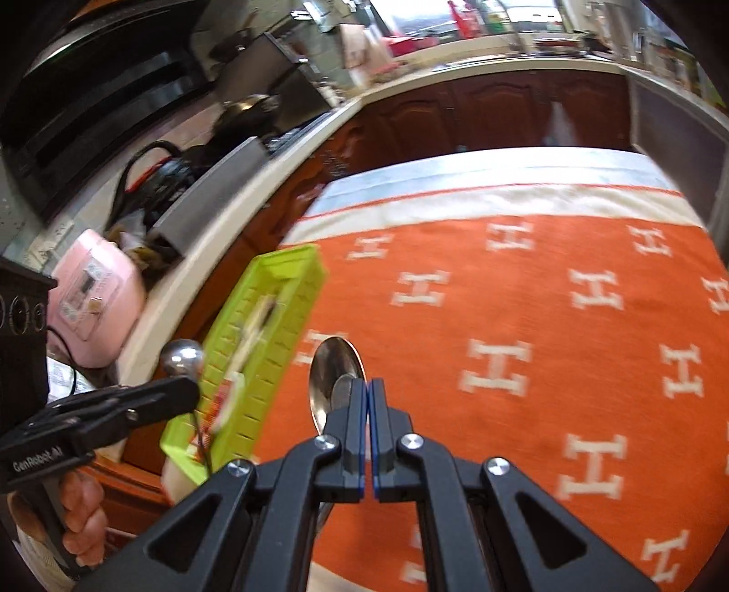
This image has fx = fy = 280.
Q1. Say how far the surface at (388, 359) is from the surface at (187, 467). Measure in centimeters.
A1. 23.6 cm

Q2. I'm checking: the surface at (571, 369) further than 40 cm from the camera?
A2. no

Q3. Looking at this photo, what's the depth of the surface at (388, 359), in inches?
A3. 9.5 in

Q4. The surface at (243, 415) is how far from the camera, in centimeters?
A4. 23.2 cm

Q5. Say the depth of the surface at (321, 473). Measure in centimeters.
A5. 7.0 cm

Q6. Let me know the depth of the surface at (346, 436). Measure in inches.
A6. 3.3 in

